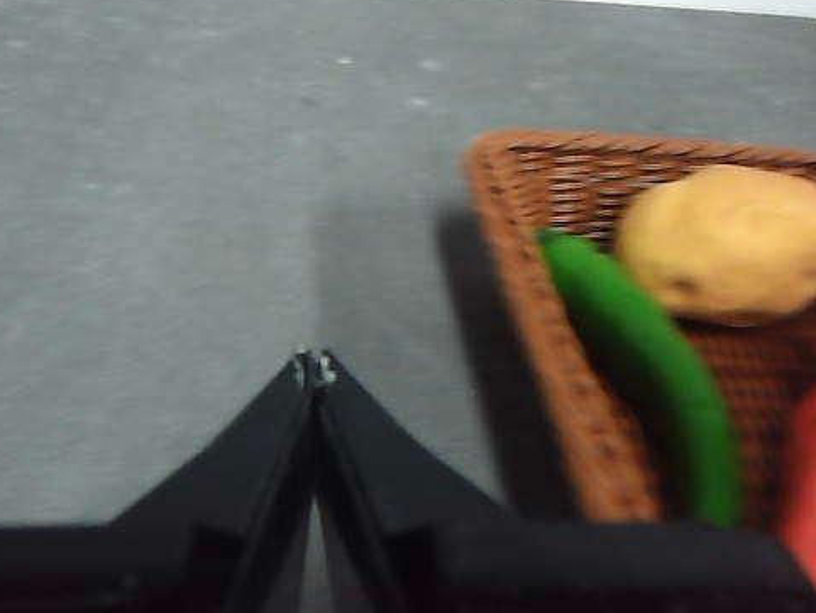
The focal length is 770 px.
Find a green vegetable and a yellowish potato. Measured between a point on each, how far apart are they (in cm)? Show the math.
Green vegetable: at (637, 346), depth ≈ 26.9 cm
Yellowish potato: at (728, 244), depth ≈ 28.6 cm
Offset across the image ≈ 5.4 cm
Depth offset = 28.6 - 26.9 = 1.7 cm
Total distance = √(offset across the image² + depth offset²) = √(5.4² + 1.7²) = 5.7 cm
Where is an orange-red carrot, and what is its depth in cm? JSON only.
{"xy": [811, 517], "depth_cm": 21.5}
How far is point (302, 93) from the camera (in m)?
0.513
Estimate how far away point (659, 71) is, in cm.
60.3
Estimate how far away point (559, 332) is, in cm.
23.1
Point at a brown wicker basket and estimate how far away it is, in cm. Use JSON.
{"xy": [535, 178], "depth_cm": 35.2}
